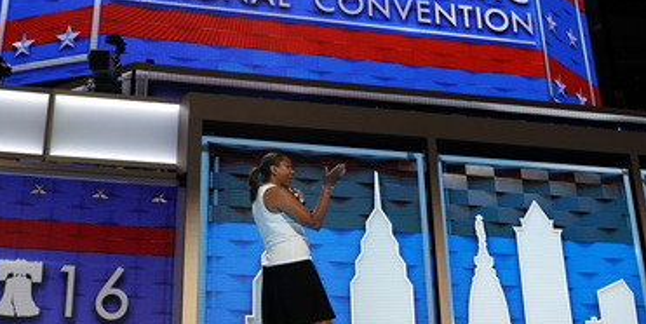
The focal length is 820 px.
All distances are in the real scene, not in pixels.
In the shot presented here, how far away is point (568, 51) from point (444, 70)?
2341mm

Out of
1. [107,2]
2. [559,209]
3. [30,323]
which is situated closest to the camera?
[30,323]

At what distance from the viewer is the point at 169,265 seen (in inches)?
189

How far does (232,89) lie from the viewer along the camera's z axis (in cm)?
578

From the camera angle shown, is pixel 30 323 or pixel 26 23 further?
pixel 26 23

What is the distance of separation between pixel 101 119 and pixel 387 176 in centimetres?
184

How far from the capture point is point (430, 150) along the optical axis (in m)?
5.33

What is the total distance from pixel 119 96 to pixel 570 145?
9.93 feet

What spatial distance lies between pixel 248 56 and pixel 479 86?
2805mm

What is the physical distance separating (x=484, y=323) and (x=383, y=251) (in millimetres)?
753

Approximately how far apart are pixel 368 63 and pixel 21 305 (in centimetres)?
579

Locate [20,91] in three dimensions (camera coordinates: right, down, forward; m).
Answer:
(-1.82, -0.42, 4.80)

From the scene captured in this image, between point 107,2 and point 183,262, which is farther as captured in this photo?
point 107,2

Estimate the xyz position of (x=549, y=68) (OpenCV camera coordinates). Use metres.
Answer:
(2.80, -1.16, 10.25)

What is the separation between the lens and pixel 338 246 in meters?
5.07

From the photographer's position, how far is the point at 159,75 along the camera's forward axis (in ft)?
18.3

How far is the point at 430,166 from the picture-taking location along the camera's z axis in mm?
5291

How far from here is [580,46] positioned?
11.5 metres

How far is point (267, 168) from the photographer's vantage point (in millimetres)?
4324

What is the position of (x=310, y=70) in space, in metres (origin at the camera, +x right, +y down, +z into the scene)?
(-0.14, -1.04, 9.23)

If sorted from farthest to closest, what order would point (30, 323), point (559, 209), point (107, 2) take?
point (107, 2) > point (559, 209) > point (30, 323)

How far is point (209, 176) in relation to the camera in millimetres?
4931

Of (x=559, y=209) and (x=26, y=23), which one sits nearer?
(x=559, y=209)
